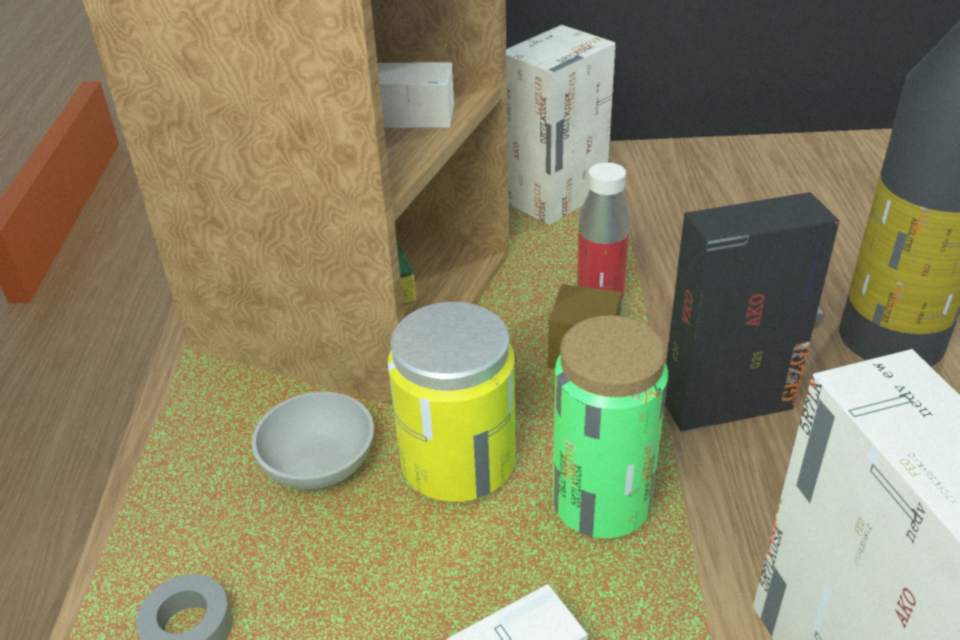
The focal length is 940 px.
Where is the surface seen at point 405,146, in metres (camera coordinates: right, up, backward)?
(-0.058, 0.135, -0.726)

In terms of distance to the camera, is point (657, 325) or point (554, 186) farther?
point (554, 186)

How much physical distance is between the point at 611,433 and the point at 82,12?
12.025ft

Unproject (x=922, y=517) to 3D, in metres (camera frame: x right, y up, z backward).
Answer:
(0.198, -0.088, -0.419)

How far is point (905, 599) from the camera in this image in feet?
1.457

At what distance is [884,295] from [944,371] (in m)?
0.093

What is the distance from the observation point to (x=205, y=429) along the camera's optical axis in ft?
2.472

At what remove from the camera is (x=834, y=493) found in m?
0.485

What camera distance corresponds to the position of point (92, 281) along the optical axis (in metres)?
2.223

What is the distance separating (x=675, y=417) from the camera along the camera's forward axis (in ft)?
2.419

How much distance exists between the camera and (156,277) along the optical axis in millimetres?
2227

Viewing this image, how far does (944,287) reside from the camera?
72.7 cm

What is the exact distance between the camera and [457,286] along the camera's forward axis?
2.866ft

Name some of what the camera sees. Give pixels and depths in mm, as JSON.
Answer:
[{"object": "bottle", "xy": [604, 231], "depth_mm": 784}]

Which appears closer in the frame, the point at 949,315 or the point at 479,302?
the point at 949,315

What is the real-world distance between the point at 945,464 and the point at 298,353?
503 mm

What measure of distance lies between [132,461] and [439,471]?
25.2 centimetres

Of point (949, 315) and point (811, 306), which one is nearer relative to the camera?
point (811, 306)
